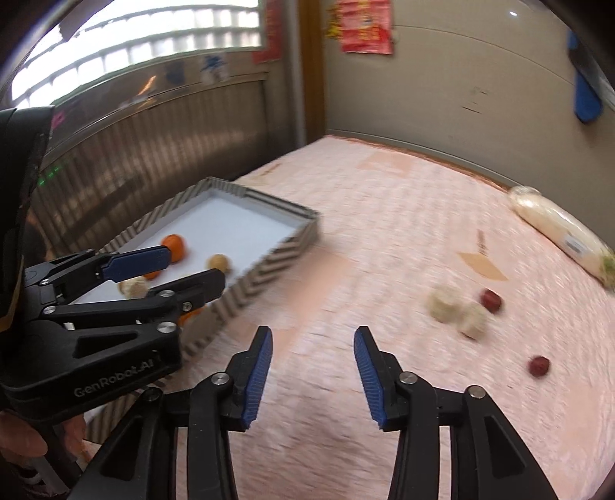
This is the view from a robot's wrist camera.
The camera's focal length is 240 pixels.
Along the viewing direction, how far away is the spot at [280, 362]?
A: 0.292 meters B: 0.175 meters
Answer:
B: 0.175 meters
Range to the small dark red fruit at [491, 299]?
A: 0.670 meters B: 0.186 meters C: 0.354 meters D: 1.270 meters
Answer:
B: 0.186 meters
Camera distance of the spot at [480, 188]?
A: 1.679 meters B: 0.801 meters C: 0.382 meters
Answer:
C: 0.382 meters
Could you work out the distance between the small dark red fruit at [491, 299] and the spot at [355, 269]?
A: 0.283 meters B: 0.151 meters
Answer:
B: 0.151 meters
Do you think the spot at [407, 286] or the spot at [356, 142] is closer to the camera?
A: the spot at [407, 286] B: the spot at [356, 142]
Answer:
A: the spot at [407, 286]
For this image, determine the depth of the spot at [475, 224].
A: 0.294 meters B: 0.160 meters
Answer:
A: 0.294 meters
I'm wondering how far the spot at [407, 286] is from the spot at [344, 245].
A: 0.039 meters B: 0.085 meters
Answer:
B: 0.085 meters
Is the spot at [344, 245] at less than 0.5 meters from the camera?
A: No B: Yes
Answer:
B: Yes
